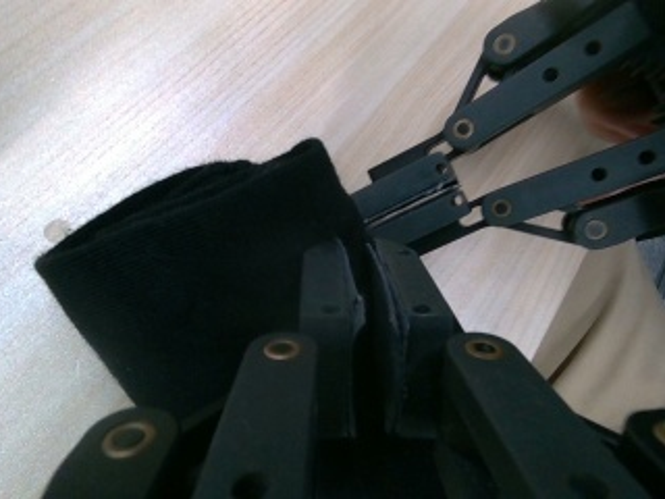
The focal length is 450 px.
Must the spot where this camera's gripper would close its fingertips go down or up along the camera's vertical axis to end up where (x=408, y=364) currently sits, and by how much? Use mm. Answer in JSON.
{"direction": "down", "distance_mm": 24}

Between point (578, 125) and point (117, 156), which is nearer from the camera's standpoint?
point (117, 156)

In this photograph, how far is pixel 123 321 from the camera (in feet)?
0.277

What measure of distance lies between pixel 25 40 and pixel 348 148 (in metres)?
0.101

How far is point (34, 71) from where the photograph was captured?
122 mm

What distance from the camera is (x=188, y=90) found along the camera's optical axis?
0.456 feet

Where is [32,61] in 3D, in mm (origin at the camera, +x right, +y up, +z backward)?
(-84, 53, -122)

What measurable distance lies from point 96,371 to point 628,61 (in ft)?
0.523

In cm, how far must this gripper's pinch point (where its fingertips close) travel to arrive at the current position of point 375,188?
2.6

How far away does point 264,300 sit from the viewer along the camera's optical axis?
3.68 inches

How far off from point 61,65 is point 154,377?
0.096m

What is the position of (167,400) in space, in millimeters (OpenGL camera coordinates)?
(-34, -31, -91)

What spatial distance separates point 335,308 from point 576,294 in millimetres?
265

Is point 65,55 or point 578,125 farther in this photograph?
point 578,125

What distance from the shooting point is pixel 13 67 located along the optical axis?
120 mm

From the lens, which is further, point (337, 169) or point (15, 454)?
point (337, 169)

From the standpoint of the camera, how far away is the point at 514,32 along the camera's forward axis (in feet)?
0.377

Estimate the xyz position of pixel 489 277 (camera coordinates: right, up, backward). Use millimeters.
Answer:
(60, -11, -175)

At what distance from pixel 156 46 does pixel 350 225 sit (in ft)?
0.288

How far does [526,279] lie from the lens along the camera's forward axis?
18.3 centimetres

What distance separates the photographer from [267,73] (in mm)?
151

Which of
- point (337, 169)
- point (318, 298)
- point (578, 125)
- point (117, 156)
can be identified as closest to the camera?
point (318, 298)

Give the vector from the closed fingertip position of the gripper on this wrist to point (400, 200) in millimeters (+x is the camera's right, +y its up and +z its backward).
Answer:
(19, 9, -20)

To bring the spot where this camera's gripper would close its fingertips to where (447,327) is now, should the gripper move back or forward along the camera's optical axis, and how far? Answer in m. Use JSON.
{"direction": "back", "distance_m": 0.031}

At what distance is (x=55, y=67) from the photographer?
0.124m

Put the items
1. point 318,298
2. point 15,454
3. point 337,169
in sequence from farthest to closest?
point 337,169
point 15,454
point 318,298

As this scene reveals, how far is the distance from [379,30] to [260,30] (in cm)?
4.8
